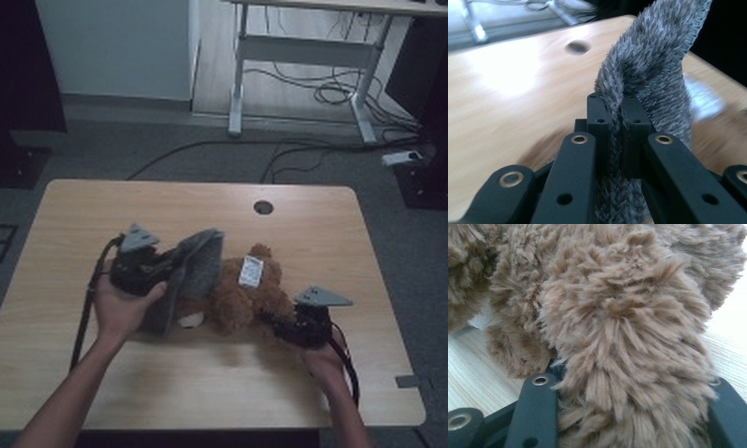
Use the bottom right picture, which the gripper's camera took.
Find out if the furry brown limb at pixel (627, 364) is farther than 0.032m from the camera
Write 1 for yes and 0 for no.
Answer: 1
